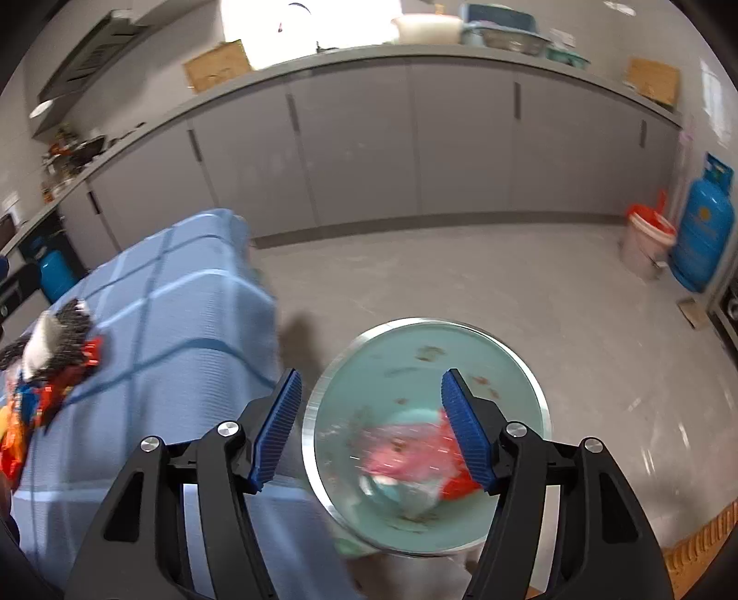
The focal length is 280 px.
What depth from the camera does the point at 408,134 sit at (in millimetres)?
888

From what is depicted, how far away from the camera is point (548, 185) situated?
985 mm

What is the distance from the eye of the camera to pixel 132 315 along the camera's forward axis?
0.22 m

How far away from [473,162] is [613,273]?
0.74 m

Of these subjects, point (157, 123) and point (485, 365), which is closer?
point (485, 365)

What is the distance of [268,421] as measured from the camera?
77 mm

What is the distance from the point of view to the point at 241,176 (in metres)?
0.97

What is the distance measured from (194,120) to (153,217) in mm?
549

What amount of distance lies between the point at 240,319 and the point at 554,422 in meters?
0.69

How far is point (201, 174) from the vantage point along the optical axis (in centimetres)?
94.1

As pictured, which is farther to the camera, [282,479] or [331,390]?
[331,390]

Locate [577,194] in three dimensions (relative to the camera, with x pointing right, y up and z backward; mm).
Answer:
(970, 507, -995)

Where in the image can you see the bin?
(461,365)

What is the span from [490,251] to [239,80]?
1148 millimetres

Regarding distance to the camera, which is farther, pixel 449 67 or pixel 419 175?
pixel 419 175

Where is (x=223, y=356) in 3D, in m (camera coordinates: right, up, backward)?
(-0.106, -0.039, -0.186)

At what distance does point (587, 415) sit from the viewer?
519mm

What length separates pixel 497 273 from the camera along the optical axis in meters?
0.94
